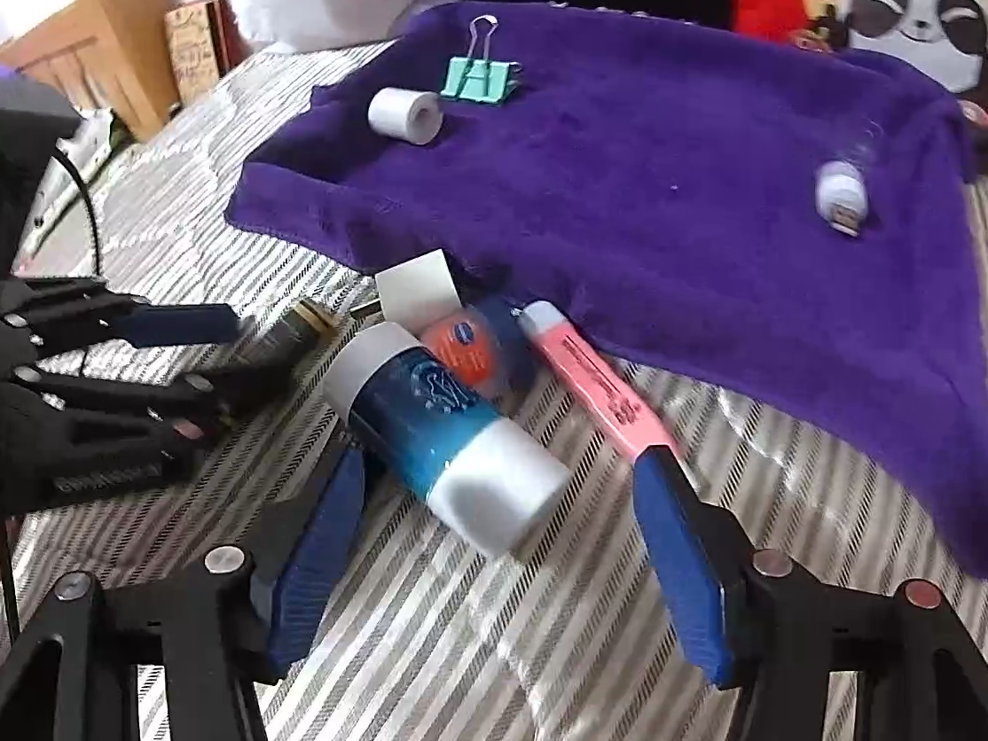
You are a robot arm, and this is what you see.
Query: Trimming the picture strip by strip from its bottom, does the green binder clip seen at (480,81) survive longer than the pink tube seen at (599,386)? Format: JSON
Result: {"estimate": "yes"}
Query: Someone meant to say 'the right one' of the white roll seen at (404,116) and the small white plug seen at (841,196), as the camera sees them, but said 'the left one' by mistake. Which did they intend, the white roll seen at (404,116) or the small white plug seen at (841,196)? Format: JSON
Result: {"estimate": "the small white plug"}
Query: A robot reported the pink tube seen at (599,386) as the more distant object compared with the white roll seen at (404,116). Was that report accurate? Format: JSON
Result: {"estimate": "no"}
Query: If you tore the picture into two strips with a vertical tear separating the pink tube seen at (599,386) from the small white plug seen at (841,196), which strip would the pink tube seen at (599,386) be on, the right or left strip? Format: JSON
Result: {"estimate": "left"}
